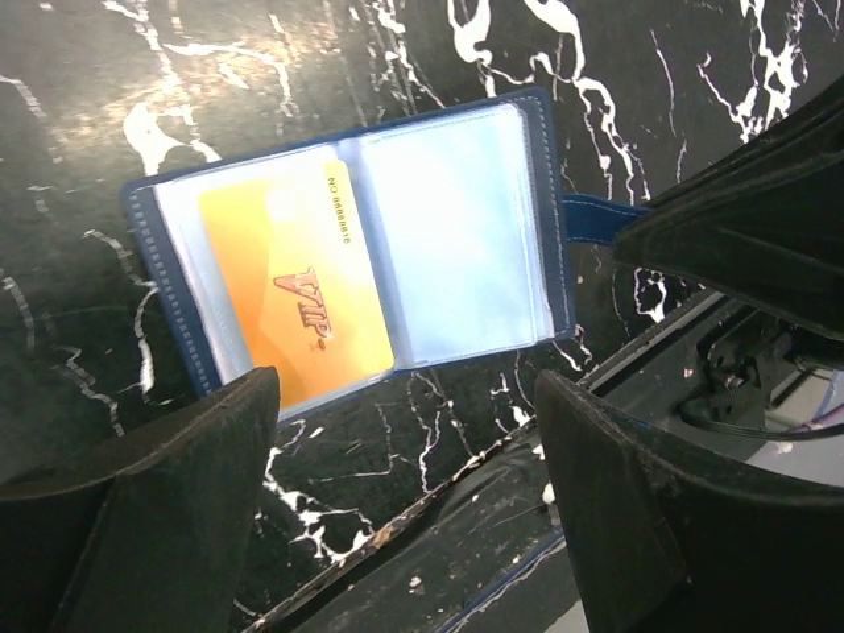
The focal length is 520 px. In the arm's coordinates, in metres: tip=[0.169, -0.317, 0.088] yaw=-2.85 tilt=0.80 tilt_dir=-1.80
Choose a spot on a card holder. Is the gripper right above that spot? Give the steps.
Card holder: at (426, 224)
Going straight down, the gripper lands at: (337, 339)
Offset right in the picture ≈ 0.033 m
Offset up in the picture ≈ 0.044 m
Picture right, in the arm's axes = (cos(yaw), sin(yaw)) = (cos(-2.85), sin(-2.85)) = (-0.958, -0.287)
Picture up, in the arm's axes = (-sin(yaw), cos(yaw)) = (0.287, -0.958)
Move = offset right × picture right + offset up × picture up = 0.033 × (-0.958, -0.287) + 0.044 × (0.287, -0.958) = (-0.019, -0.052) m
New position = tip + move = (0.169, -0.317) + (-0.019, -0.052) = (0.150, -0.369) m
Distance to move = √((-0.019)² + (-0.052)²) = 0.055 m
Lined up (within 0.02 m)? 0.055 ≥ 0.02, so no
